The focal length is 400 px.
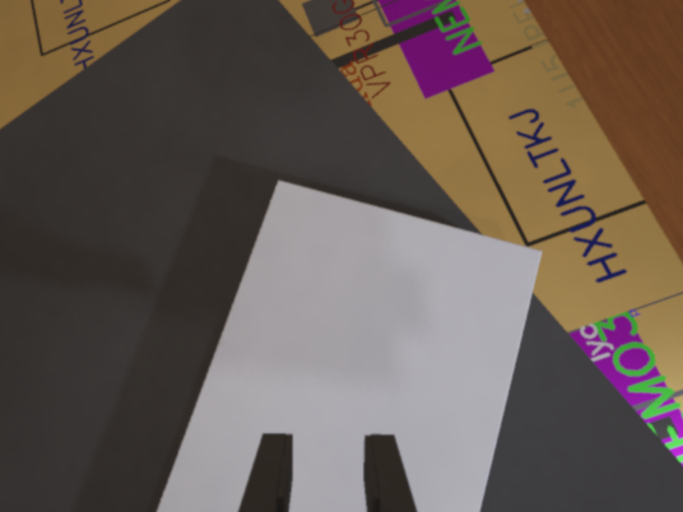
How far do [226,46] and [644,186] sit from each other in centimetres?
120.8

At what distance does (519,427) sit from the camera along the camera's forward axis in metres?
0.208

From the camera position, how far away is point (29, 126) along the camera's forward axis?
279mm

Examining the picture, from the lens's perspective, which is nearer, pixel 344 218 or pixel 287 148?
pixel 344 218

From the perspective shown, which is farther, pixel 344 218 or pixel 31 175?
pixel 31 175

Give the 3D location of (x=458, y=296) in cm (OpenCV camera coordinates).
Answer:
(5.3, 1.8, 18.6)

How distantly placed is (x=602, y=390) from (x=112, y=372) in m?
0.268

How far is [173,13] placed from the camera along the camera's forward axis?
0.284 meters

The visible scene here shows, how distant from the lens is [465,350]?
0.182 meters

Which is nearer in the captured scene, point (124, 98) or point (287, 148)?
point (287, 148)

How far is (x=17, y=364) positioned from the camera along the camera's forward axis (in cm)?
24.5

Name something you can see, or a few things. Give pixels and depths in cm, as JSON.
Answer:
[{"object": "box", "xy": [353, 366], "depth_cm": 18.6}]

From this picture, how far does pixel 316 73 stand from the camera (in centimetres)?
26.0

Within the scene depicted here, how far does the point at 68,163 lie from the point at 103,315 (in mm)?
112

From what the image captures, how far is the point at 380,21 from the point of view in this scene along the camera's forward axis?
264mm

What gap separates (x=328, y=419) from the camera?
18.3 cm

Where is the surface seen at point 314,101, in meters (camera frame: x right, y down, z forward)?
(-0.018, -0.101, 0.256)

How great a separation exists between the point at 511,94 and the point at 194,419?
0.825 feet
